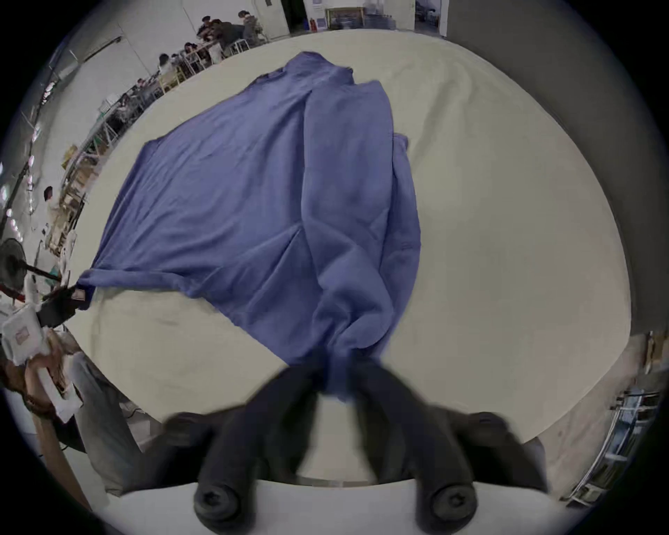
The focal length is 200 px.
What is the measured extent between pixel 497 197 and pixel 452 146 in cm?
7.8

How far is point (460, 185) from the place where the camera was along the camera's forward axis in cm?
16.1

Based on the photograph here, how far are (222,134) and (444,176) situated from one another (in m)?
0.300

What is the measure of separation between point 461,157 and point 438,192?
66 mm

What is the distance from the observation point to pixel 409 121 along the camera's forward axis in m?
0.191

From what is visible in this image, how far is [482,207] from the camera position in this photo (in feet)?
0.500

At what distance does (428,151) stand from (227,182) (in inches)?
9.07

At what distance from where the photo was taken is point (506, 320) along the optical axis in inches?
4.98

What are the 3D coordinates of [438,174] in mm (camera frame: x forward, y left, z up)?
(167, -104, 94)

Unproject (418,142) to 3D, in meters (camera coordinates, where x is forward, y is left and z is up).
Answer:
(0.179, -0.093, 0.139)

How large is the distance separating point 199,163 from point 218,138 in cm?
5.6

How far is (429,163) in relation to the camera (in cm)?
17.2

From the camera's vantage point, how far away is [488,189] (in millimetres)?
156

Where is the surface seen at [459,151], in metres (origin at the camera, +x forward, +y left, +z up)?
(0.170, -0.142, 0.132)

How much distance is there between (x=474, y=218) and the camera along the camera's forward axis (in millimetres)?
151

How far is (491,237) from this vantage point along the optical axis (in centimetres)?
14.5

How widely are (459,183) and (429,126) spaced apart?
92 mm

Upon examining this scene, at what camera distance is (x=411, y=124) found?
0.618 ft
